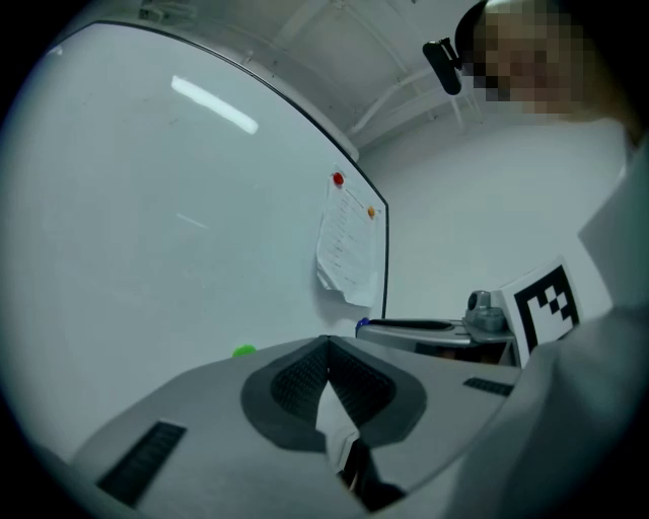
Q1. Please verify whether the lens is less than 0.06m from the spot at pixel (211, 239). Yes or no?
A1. no

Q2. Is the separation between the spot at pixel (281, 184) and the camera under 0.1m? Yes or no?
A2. no

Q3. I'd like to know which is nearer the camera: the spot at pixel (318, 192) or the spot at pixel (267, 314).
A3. spot at pixel (267, 314)

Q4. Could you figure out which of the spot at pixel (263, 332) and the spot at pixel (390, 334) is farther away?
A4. spot at pixel (263, 332)

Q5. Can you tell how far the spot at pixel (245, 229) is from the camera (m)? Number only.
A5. 0.172

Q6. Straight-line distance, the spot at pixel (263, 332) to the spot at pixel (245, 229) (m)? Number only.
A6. 0.129

